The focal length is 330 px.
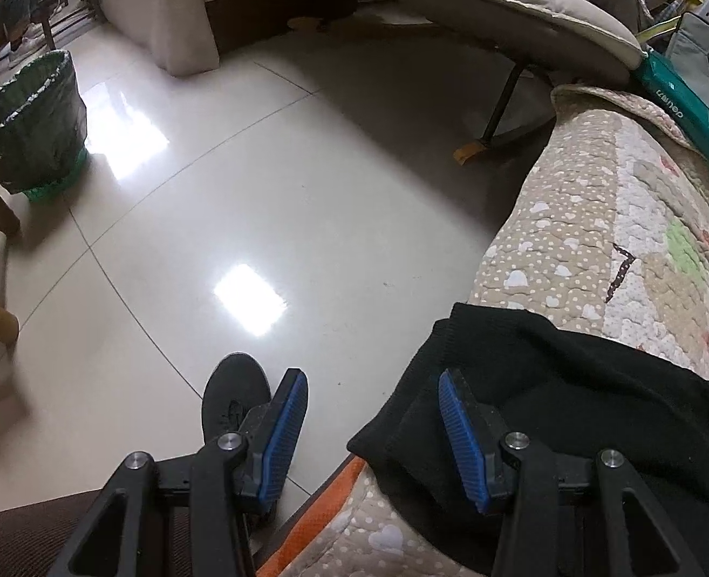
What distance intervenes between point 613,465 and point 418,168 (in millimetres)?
669

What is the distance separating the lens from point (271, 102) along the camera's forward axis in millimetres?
664

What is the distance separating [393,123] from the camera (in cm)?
69.7

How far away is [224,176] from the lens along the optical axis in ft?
1.858

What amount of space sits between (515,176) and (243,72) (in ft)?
2.436

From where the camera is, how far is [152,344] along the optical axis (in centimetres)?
43.6

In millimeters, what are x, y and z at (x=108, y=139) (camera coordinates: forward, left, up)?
(561, 585, 346)

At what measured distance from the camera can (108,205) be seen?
503 millimetres

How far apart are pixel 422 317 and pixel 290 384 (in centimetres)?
43.7

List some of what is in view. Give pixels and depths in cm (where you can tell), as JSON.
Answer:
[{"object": "teal box", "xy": [699, 131]}, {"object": "shiny tiled floor", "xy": [267, 169], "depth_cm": 58.7}, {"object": "lined waste bin", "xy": [30, 126]}]

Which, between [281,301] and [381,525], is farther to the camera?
[281,301]

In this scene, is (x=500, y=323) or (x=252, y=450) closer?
(x=252, y=450)

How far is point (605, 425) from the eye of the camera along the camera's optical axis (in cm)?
11.9

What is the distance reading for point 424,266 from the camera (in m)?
0.565

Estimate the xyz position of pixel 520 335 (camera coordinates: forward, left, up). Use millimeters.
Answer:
(153, -85, -24)

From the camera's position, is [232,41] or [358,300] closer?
[358,300]

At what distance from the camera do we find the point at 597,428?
12.0 centimetres

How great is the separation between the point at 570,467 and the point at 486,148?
0.671 metres
